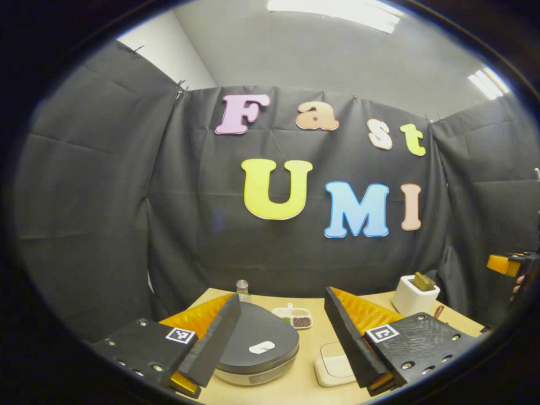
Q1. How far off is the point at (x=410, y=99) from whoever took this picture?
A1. Around 154.5 cm

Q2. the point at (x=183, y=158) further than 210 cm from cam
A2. No

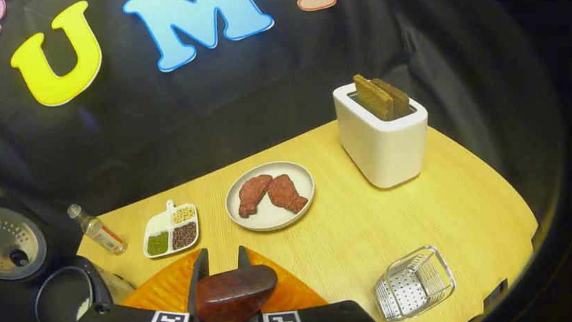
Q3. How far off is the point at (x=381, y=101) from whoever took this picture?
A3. Around 34.8 cm

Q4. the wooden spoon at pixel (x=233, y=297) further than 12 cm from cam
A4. No

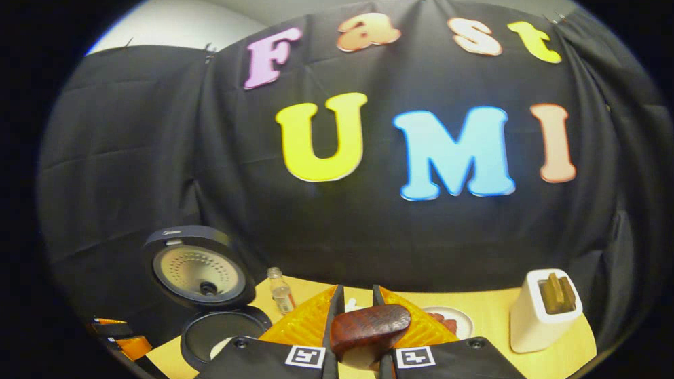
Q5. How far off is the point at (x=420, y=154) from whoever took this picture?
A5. Around 60.6 cm

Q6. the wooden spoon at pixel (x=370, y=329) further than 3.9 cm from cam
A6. Yes

